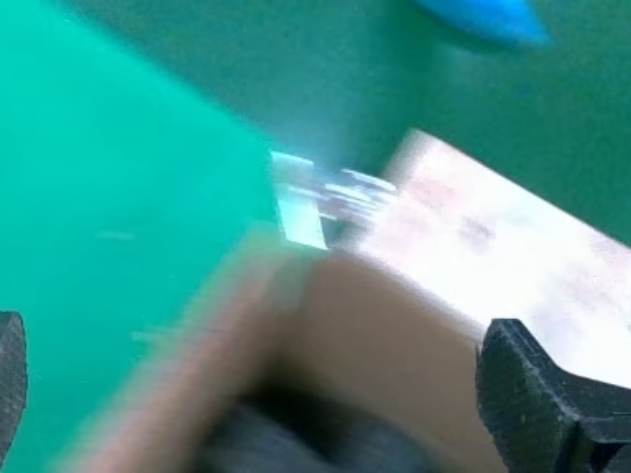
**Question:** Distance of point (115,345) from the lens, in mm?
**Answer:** 475 mm

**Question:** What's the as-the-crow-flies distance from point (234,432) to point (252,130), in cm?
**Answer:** 23 cm

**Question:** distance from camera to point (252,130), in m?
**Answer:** 0.54 m

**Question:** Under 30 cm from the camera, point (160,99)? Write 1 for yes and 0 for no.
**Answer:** 0

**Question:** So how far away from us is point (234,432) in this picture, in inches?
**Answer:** 16 in

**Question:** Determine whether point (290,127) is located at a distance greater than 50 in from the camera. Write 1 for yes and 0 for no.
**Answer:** 0

